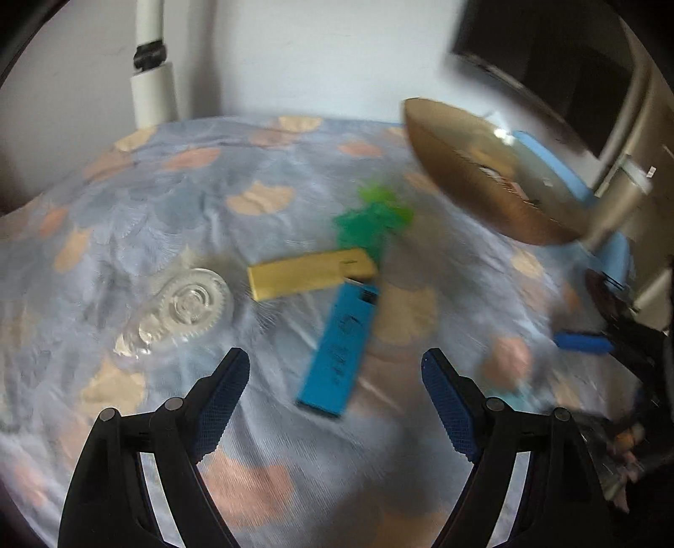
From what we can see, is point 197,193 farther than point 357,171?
No

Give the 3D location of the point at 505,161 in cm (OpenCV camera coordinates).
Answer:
(28.2, -19.7, 32.2)

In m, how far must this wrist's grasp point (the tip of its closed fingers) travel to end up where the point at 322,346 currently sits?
0.009

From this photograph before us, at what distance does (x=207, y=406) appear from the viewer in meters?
0.069

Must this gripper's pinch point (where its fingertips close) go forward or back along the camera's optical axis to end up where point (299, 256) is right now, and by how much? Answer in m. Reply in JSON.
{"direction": "forward", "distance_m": 0.046}

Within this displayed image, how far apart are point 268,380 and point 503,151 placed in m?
0.450

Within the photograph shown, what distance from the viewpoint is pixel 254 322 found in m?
0.144

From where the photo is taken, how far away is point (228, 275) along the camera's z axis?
0.158 metres

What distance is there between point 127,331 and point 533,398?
27.7cm

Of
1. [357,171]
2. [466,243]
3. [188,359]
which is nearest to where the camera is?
[188,359]

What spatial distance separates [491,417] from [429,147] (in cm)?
20.7

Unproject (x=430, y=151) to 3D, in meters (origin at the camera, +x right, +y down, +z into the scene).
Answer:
(0.083, -0.113, 0.193)

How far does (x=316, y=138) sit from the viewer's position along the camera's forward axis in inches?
10.66

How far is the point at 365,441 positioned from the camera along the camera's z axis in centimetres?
11.5

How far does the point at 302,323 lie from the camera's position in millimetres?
148

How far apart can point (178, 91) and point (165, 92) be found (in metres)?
0.084

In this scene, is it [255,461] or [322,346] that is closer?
[255,461]

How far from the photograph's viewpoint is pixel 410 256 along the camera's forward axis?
19.1cm

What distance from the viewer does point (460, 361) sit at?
0.483ft

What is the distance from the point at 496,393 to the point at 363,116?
1.320 feet

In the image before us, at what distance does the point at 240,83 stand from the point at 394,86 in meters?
0.231

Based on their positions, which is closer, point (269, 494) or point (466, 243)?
point (269, 494)

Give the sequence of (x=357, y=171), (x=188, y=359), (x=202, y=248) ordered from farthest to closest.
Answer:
1. (x=357, y=171)
2. (x=202, y=248)
3. (x=188, y=359)

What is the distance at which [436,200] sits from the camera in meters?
0.244

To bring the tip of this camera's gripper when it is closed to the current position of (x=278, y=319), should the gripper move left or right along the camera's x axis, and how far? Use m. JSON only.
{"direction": "left", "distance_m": 0.032}

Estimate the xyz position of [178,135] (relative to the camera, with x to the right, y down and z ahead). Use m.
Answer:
(-0.154, -0.144, 0.193)

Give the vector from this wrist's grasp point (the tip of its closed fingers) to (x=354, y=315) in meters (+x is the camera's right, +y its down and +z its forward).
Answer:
(0.012, -0.015, 0.018)
